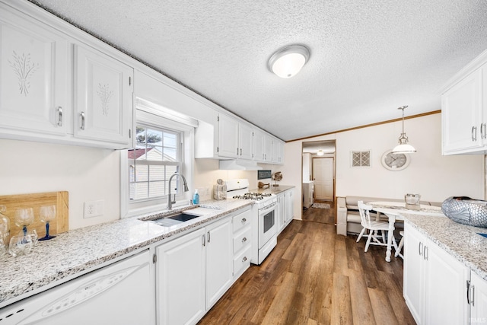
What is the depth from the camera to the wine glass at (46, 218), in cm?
111.7
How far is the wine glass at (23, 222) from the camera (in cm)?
102.0
